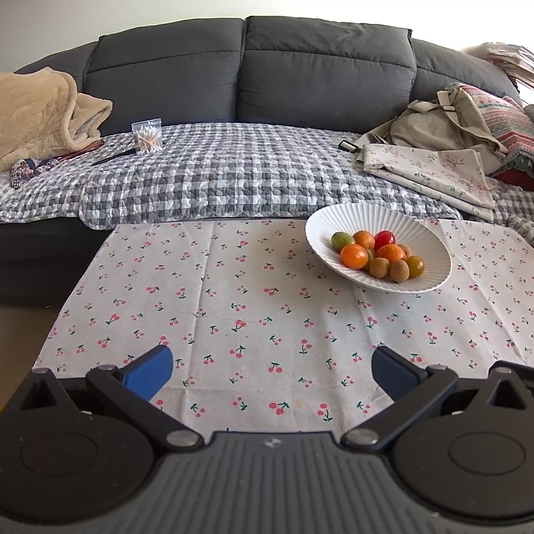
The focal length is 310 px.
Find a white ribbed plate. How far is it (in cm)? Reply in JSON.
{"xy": [338, 217], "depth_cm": 46.7}
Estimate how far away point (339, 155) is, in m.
0.65
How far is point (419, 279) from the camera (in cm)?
36.8
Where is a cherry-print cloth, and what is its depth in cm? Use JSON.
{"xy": [272, 340], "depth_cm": 32.7}
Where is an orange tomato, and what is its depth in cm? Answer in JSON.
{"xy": [354, 256], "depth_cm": 37.6}
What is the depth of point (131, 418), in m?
0.07
